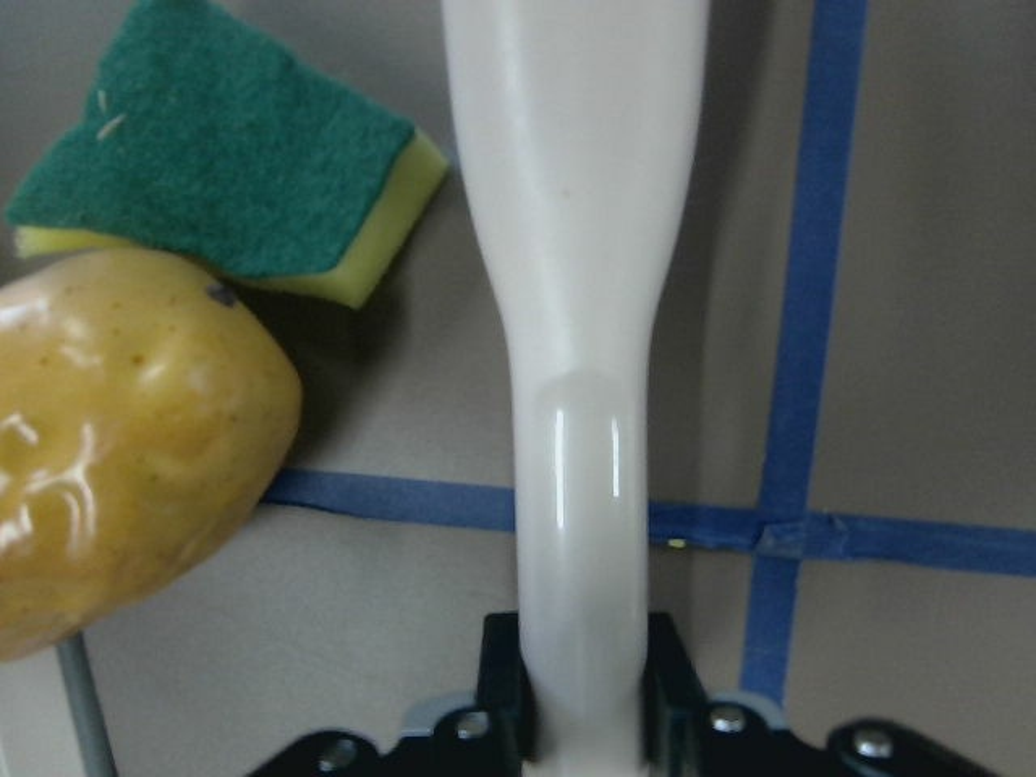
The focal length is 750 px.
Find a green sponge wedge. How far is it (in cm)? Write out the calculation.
Pixel: (211, 161)
Opposite edges: (84, 109), (374, 286)
Size in pixels = √((374 − 84)² + (286 − 109)²) = 340 px
Real size ≈ 6.1 cm
Distance from the camera = focal length × real size / size in pixels = 750 × 6.1 / 340 = 13.5 cm
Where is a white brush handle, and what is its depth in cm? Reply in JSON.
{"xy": [578, 243], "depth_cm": 11.1}
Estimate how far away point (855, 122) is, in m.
0.150
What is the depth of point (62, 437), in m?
0.120
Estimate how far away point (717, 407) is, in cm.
15.7
